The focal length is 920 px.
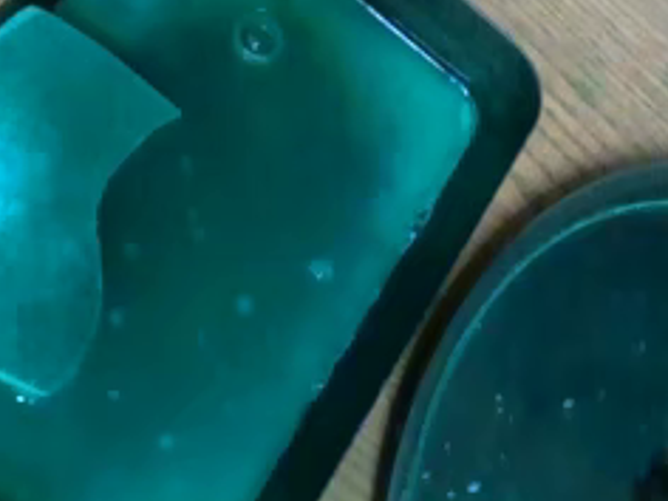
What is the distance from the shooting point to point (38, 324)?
297 mm

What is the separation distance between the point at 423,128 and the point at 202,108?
3.86 inches

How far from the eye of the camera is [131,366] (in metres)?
0.335

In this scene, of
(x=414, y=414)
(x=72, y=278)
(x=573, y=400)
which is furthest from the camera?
(x=573, y=400)

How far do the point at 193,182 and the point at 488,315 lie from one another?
0.446 feet

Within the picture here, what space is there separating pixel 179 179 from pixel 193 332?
0.058m

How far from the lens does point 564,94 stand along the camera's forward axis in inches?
16.99

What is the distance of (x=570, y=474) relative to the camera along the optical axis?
15.81 inches

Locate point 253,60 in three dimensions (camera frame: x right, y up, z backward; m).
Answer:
(-0.033, 0.077, -0.369)

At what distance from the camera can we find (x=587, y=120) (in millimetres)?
435

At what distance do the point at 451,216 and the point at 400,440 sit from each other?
0.299 ft

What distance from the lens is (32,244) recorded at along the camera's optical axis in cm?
29.8

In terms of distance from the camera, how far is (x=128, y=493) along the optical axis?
1.083 feet

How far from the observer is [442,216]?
38.4cm

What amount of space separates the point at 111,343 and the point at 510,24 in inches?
9.15

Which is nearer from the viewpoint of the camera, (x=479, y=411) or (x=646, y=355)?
(x=479, y=411)

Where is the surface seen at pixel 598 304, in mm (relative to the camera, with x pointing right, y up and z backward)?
(117, -23, -417)

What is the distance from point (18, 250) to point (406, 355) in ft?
0.529

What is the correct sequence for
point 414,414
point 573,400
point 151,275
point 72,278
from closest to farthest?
1. point 72,278
2. point 151,275
3. point 414,414
4. point 573,400

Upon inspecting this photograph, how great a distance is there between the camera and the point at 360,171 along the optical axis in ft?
1.254

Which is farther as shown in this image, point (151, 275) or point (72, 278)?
point (151, 275)

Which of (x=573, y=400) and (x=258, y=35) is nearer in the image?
(x=258, y=35)

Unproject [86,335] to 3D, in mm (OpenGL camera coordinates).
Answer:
(-84, -28, -310)
